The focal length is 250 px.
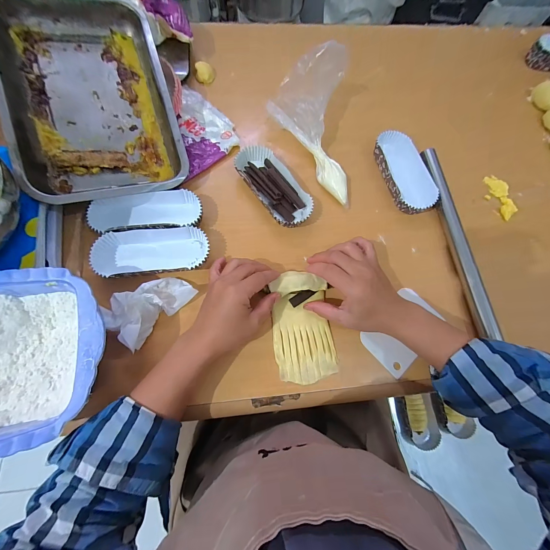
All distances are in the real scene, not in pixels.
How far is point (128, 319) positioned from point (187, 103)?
0.390 metres

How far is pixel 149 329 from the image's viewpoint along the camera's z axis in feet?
1.045

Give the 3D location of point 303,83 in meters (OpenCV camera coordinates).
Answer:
(0.046, -0.309, 0.404)

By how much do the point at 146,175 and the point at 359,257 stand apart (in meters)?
0.332

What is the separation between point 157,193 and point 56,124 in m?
0.166

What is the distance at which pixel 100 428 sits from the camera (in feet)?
0.778

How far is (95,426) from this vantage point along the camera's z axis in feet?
0.782

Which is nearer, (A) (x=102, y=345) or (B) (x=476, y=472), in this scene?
(A) (x=102, y=345)

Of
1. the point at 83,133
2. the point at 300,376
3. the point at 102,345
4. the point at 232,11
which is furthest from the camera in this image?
the point at 232,11

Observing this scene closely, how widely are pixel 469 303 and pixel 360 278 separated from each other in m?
0.195

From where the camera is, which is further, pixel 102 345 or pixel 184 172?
pixel 184 172

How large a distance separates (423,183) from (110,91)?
50.9 centimetres

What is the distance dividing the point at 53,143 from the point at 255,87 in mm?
347

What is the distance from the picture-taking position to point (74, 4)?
0.367 meters

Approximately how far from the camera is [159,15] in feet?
1.376

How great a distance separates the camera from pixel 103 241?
1.110 ft

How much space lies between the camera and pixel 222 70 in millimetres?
476

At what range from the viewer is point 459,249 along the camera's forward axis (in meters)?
0.371

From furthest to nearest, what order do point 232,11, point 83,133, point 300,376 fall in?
point 232,11 → point 83,133 → point 300,376

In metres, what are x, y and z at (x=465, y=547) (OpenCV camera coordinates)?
(0.135, 0.193, 0.178)

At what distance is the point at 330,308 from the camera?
1.027 ft

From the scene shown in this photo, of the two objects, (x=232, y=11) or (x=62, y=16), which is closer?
(x=62, y=16)

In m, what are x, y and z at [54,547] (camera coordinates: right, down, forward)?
(-0.170, 0.210, 0.193)
